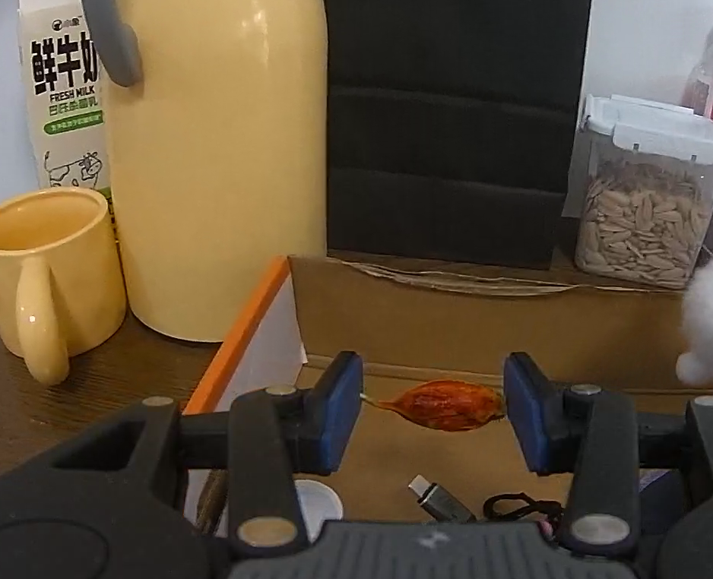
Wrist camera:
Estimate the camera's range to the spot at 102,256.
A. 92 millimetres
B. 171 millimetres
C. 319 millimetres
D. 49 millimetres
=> C.
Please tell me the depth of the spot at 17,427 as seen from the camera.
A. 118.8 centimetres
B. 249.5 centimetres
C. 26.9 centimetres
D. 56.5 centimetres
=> C.
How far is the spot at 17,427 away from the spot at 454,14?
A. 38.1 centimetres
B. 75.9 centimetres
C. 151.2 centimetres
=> A.
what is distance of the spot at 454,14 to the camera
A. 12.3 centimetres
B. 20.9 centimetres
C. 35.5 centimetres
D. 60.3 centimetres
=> C.
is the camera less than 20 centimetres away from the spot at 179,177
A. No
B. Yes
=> A.
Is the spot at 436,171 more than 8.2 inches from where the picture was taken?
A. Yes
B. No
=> A.
